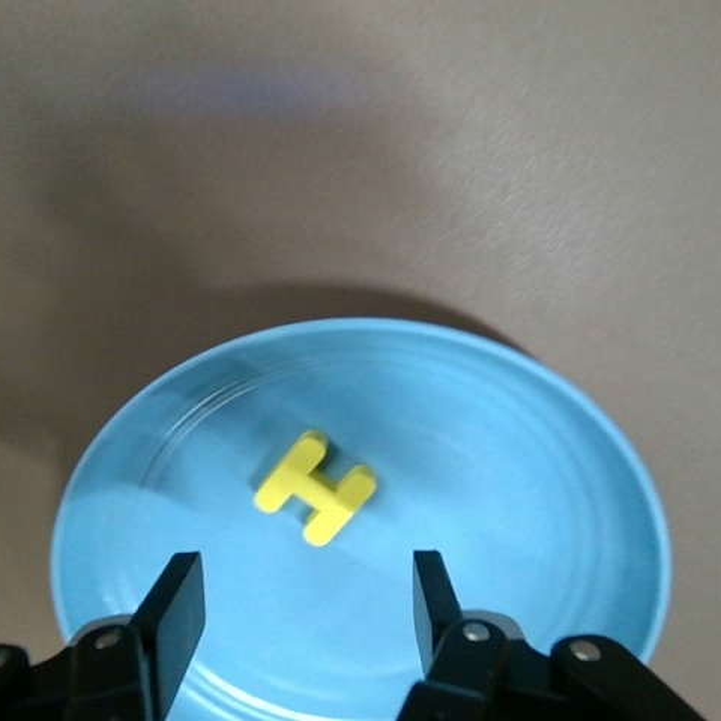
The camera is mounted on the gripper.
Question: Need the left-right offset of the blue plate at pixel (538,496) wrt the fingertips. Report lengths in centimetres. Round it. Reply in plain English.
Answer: Compared with the fingertips, the blue plate at pixel (538,496) sits off to the side by 8 centimetres right.

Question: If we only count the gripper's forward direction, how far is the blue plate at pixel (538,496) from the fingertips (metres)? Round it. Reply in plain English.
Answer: Counting only the direction the gripper points, the blue plate at pixel (538,496) is ahead of the jaw tips by 0.03 metres.

